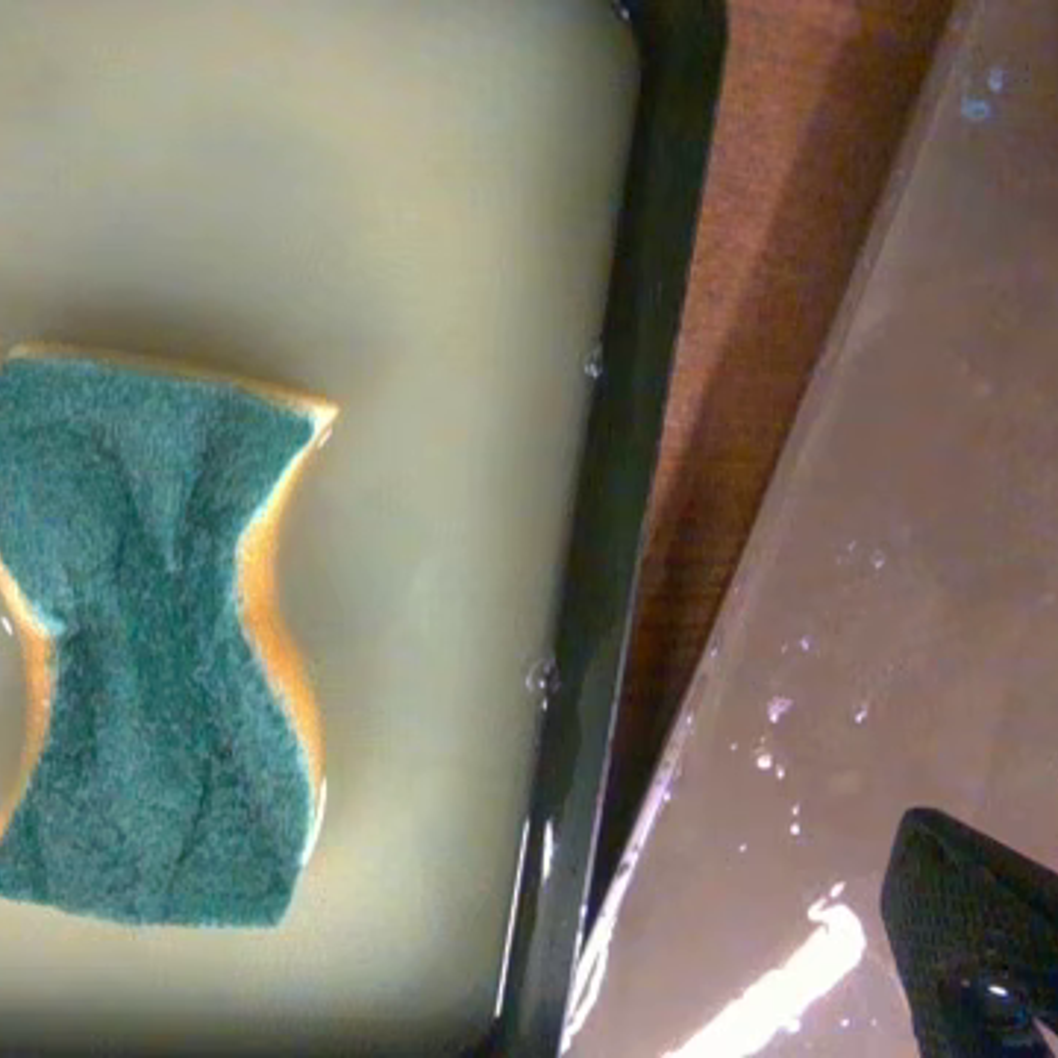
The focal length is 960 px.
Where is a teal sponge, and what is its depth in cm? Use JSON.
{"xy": [154, 633], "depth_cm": 19.4}
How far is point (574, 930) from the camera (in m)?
0.242
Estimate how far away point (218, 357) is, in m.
0.216
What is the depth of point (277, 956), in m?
0.233
